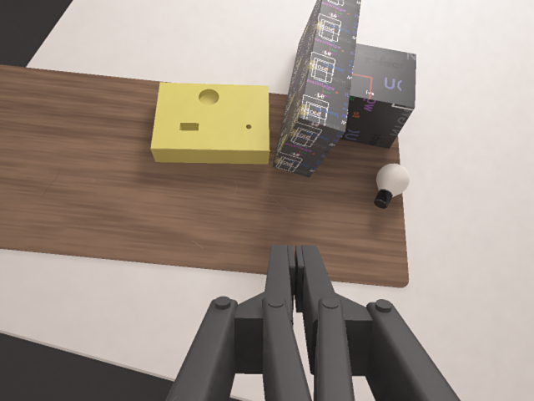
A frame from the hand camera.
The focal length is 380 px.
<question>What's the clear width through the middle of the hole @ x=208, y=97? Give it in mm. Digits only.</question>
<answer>21</answer>
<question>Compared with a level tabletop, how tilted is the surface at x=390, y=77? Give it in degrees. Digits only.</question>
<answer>0</answer>
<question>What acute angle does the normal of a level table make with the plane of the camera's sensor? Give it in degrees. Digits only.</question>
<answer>64</answer>
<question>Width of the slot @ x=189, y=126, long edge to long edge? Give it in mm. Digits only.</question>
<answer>10</answer>
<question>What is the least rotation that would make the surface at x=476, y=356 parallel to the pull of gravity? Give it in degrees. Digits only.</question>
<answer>90</answer>
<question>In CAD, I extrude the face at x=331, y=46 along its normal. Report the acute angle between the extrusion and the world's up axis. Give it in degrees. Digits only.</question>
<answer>11</answer>
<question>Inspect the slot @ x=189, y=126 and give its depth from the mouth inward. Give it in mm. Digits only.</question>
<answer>8</answer>
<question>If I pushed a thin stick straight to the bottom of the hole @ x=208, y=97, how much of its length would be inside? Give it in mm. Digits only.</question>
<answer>7</answer>
